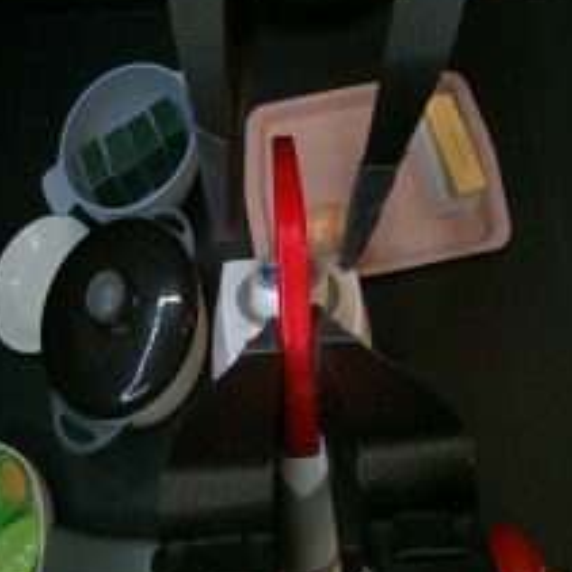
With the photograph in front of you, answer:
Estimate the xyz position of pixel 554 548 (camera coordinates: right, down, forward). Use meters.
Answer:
(0.186, 0.137, 0.297)

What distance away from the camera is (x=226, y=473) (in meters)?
0.072

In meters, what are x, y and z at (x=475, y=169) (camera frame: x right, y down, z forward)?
(0.156, -0.072, 0.347)

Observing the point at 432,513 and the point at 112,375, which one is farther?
the point at 112,375

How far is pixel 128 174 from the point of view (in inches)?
14.12

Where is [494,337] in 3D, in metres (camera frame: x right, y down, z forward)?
(0.168, 0.031, 0.341)

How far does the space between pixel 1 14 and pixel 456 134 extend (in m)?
0.523

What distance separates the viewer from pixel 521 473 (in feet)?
1.023

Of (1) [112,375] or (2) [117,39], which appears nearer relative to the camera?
(1) [112,375]

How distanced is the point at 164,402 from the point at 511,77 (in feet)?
1.291

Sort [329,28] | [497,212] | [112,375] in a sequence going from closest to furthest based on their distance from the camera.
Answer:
[112,375] → [497,212] → [329,28]

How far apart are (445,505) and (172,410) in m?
0.287

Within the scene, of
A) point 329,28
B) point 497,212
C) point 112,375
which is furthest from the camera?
point 329,28

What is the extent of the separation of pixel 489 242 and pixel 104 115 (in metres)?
0.356

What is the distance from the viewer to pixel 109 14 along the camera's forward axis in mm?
482

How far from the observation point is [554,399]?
32.4 centimetres

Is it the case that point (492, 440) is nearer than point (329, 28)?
Yes

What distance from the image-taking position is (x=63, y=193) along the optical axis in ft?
1.144

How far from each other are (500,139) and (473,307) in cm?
13.3

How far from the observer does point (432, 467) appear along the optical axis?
0.072 metres

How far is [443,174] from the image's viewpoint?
0.357m

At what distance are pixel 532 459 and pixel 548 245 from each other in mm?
138

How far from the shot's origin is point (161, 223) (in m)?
0.319
